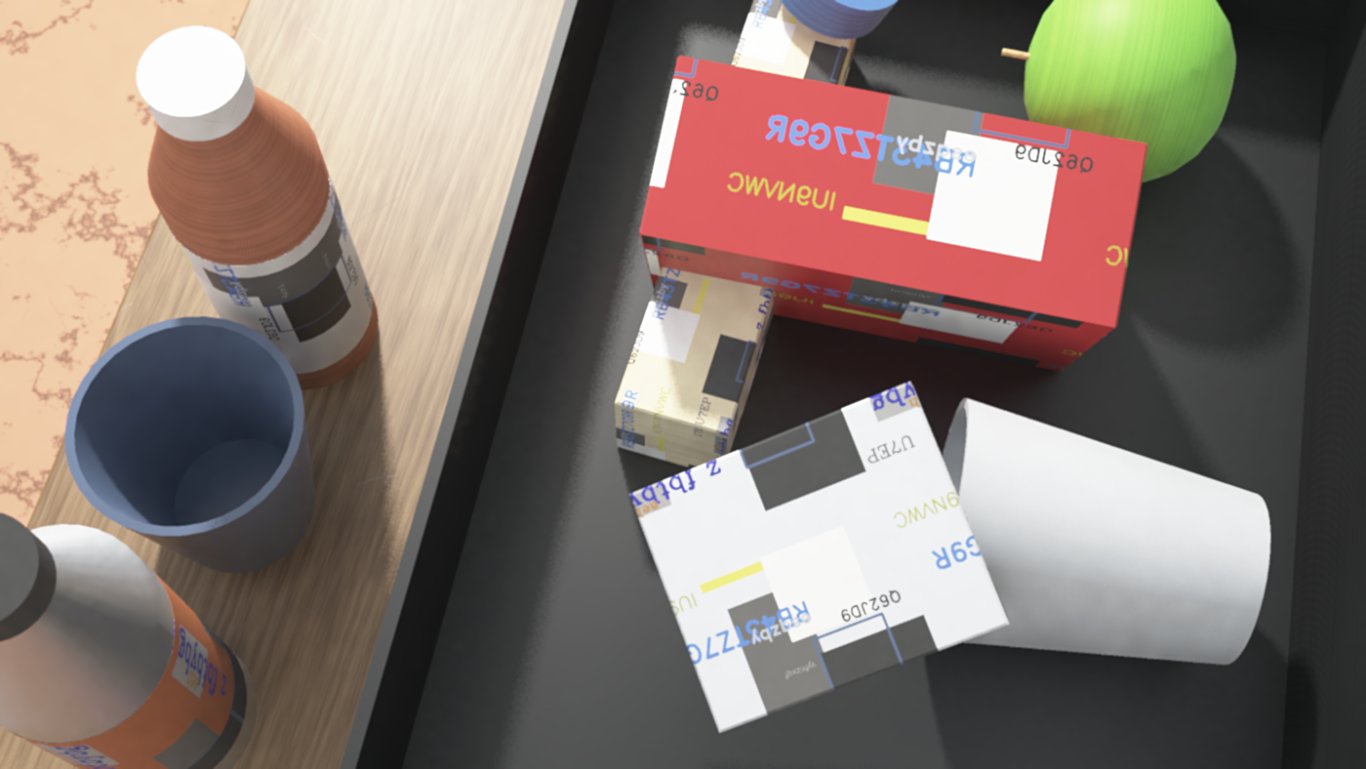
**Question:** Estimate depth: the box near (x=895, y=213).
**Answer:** 52.2 centimetres.

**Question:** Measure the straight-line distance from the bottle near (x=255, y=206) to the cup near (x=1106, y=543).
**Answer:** 28.0 centimetres.

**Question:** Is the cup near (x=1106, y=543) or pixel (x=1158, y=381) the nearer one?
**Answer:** The cup near (x=1106, y=543).

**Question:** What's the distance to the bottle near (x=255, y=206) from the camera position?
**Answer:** 48.1 centimetres.

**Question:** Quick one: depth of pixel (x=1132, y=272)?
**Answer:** 61.7 centimetres.

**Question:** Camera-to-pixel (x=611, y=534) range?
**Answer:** 57.1 centimetres.

